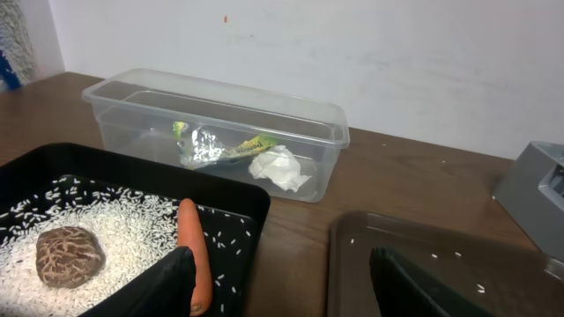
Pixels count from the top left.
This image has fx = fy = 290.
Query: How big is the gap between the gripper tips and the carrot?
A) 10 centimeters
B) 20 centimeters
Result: B
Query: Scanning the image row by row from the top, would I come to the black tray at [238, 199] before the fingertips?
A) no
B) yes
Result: B
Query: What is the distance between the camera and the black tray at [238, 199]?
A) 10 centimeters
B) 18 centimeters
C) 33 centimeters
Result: C
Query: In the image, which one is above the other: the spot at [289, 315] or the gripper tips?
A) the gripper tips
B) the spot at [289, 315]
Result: A
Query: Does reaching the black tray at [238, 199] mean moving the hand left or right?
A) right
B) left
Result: B
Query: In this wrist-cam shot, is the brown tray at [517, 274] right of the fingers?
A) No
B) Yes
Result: B
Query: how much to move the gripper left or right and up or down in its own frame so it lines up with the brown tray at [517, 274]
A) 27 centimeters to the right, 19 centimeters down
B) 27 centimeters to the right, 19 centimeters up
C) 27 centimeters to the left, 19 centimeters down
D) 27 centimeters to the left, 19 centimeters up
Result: A
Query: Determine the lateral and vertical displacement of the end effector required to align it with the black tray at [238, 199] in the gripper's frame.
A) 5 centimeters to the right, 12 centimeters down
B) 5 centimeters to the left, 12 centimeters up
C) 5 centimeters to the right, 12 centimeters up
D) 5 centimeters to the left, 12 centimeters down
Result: D
